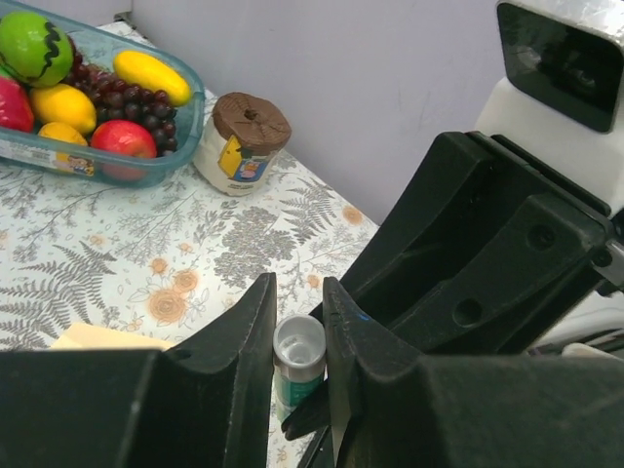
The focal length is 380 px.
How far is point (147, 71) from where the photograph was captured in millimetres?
548

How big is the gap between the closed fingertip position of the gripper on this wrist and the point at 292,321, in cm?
2.6

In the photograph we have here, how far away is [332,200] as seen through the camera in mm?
700

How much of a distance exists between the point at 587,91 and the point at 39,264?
505mm

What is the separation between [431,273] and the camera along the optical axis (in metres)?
0.151

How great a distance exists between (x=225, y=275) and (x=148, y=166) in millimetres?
172

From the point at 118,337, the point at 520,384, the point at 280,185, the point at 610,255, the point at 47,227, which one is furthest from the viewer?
the point at 280,185

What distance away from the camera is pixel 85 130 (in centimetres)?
50.7

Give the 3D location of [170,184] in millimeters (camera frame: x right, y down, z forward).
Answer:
(-199, -78, 566)

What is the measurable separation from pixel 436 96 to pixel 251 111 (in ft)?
0.911

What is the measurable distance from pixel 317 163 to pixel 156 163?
346 mm

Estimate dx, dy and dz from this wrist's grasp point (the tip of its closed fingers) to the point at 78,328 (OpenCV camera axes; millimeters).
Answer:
(-243, 80, 260)

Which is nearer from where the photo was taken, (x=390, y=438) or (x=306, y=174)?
(x=390, y=438)

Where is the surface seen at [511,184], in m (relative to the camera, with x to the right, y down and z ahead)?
(0.072, -0.018, 0.132)

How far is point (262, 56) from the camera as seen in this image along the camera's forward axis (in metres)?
0.676

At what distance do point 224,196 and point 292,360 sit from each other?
50.0cm

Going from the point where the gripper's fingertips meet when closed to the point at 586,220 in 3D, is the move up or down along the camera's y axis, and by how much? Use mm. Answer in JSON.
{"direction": "up", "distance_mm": 23}

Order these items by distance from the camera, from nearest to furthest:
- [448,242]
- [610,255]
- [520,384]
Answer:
[520,384] → [610,255] → [448,242]

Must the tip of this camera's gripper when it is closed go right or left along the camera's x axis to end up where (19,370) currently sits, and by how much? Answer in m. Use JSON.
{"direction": "left", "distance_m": 0.023}

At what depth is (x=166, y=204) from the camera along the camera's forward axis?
1.788 feet

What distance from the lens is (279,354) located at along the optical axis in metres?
0.121

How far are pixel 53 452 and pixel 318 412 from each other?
123 millimetres

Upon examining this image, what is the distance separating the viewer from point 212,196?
588mm

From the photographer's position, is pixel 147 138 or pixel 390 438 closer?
pixel 390 438

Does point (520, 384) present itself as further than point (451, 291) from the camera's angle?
No

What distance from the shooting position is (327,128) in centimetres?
69.1

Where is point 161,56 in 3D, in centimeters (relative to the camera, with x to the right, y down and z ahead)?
(-22.1, -28.1, 58.7)
